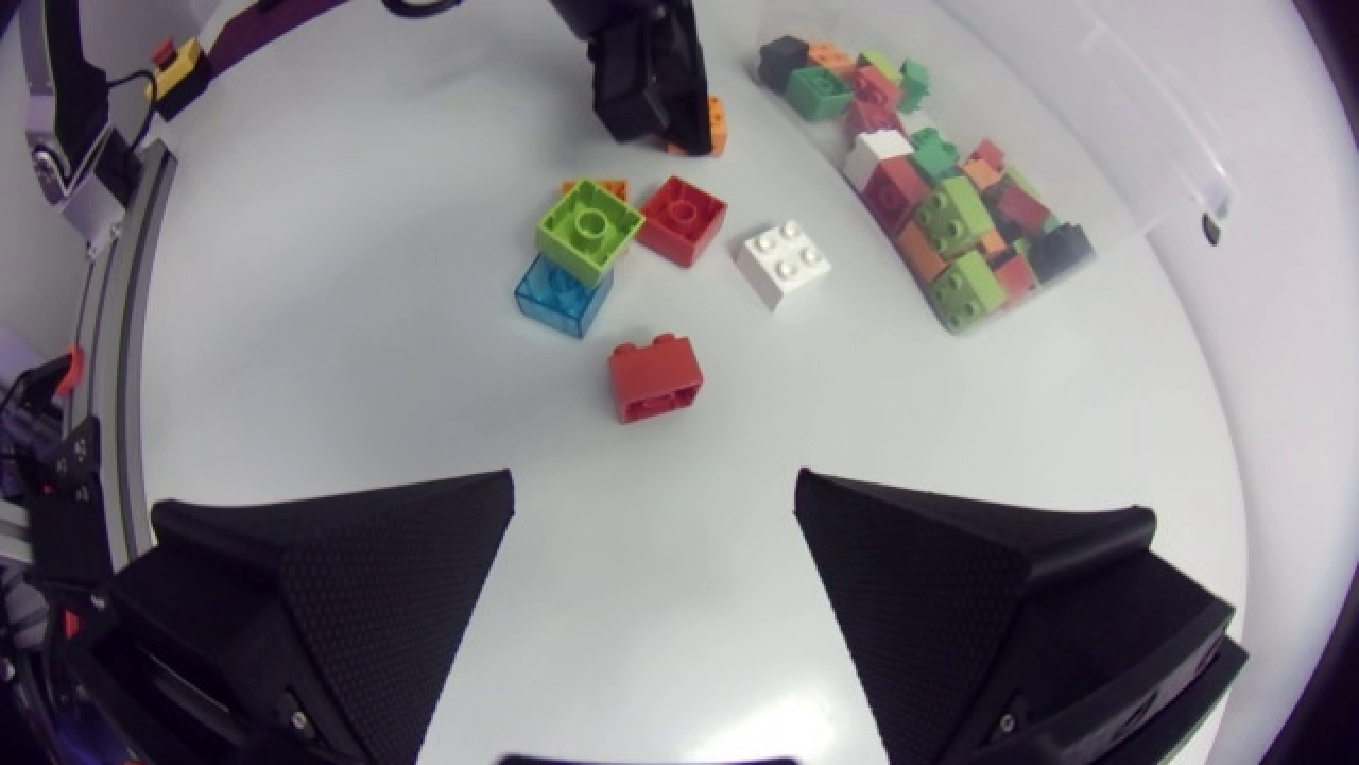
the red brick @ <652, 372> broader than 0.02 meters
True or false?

True.

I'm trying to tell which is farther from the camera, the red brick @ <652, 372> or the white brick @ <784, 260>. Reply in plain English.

The white brick is further.

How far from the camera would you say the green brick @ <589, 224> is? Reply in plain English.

About 0.191 meters from the camera.

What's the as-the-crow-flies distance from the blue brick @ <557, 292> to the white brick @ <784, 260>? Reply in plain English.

I get 0.103 meters.

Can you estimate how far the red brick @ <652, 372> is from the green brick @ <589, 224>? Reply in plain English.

Estimated: 0.067 meters.

